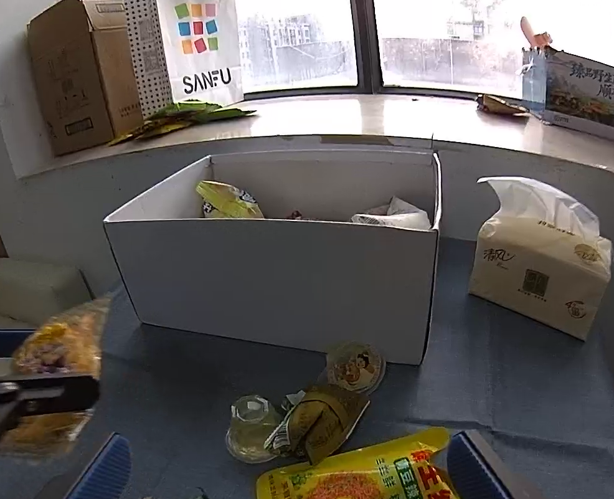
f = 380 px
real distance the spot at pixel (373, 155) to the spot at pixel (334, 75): 0.688 m.
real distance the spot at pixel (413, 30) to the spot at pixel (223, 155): 0.707 m.
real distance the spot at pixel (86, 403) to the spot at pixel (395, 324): 0.217 m.
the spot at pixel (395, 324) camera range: 0.280 m.
